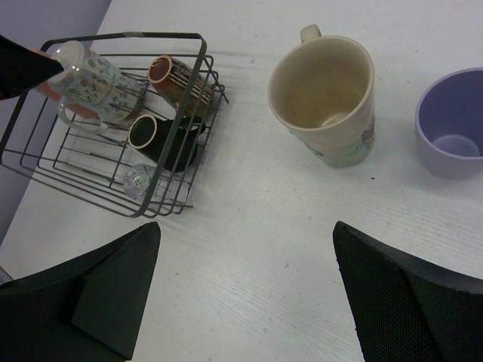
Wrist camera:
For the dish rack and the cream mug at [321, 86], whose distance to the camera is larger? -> the dish rack
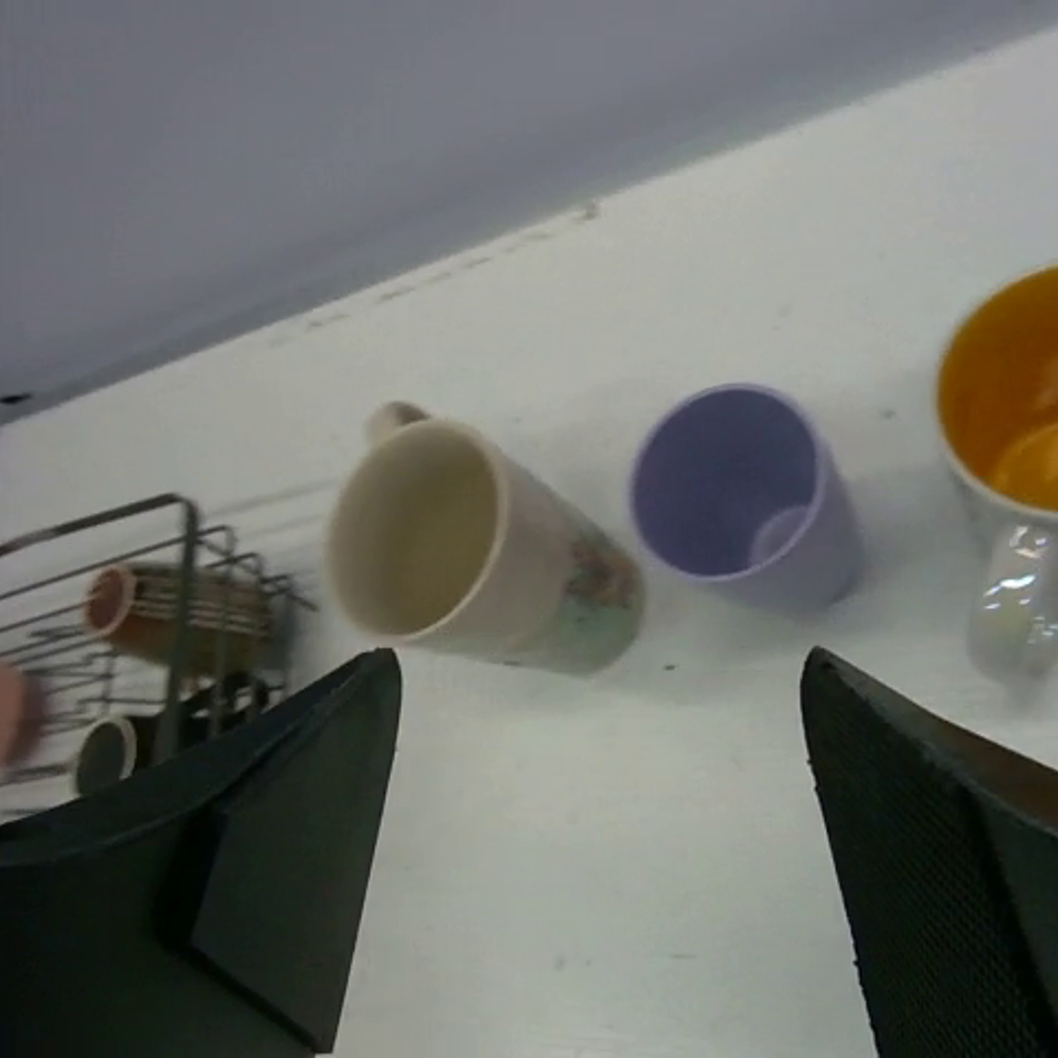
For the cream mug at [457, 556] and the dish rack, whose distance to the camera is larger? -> the dish rack
